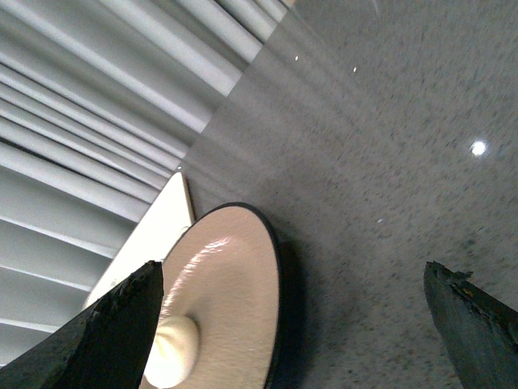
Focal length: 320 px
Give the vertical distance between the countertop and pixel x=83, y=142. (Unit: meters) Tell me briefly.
It's 0.176 metres up.

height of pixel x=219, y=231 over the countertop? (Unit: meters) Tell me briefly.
Its height is 0.042 metres.

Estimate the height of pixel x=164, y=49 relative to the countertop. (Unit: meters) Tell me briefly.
It's 0.143 metres up.

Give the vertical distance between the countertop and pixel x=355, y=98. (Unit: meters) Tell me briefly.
It's 0.000 metres up.

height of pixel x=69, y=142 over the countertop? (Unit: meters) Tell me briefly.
Its height is 0.195 metres.

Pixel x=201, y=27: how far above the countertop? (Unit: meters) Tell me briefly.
It's 0.112 metres up.

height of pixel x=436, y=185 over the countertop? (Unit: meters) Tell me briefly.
Its height is 0.000 metres.

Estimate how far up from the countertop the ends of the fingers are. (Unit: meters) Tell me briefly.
The tips are 0.120 metres up.

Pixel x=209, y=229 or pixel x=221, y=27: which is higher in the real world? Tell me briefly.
It's pixel x=221, y=27.

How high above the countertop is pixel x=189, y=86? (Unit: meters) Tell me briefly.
It's 0.069 metres up.

